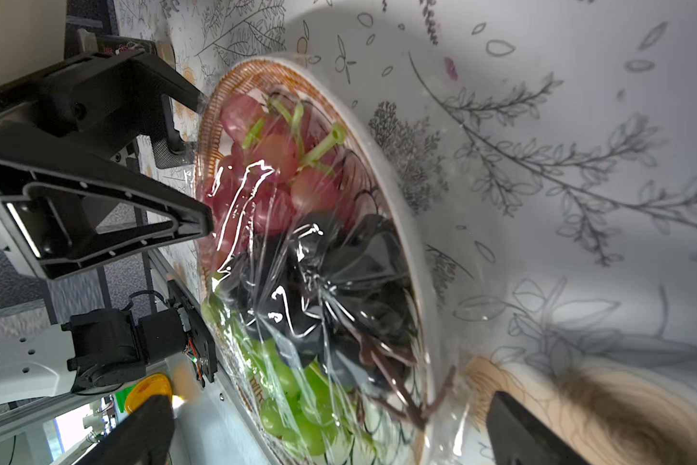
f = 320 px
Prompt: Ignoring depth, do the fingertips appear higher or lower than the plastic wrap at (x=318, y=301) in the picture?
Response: lower

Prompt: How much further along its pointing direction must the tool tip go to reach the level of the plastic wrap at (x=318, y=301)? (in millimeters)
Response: 31 mm

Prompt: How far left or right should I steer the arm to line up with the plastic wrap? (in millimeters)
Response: left 3 mm

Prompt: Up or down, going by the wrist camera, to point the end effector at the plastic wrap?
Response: up

